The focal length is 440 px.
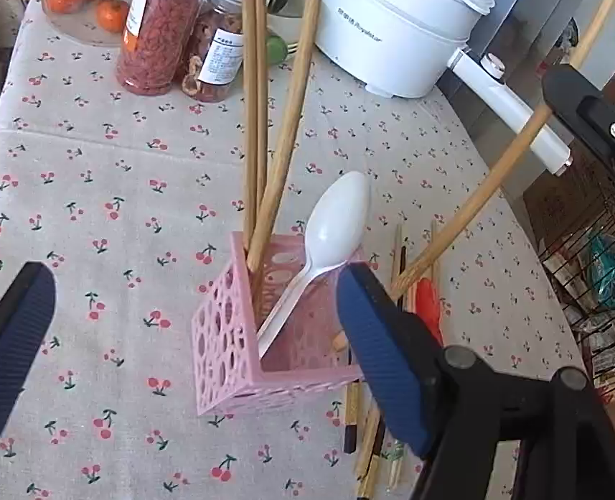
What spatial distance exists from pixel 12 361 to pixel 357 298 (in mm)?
83

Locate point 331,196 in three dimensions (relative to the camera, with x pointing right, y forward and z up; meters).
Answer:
(0.012, 0.221, 0.026)

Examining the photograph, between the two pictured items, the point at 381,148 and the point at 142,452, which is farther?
the point at 381,148

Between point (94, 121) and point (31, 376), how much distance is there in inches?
8.47

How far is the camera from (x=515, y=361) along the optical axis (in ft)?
1.326

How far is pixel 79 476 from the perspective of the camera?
0.199 m

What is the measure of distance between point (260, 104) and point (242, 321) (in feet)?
0.305

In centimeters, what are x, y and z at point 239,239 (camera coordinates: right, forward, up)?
(-3.2, 21.0, 0.5)

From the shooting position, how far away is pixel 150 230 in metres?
0.302

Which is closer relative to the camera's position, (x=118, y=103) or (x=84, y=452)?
(x=84, y=452)

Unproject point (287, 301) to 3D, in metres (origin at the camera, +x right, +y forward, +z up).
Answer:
(-0.010, 0.242, -0.028)

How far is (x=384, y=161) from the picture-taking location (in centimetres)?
47.6

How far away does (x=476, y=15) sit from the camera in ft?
1.484

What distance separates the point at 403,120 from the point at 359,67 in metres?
0.088

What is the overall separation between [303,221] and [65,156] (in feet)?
0.659

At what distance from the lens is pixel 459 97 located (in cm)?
77.8

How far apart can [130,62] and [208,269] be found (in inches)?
7.60

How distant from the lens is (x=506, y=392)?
3.27 inches

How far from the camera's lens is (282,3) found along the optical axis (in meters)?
0.433

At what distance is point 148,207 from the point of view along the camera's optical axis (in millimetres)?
308

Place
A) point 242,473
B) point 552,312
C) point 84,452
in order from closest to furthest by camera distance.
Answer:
point 84,452, point 242,473, point 552,312

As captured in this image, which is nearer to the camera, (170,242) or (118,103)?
(170,242)

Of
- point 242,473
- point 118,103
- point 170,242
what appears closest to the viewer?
point 242,473
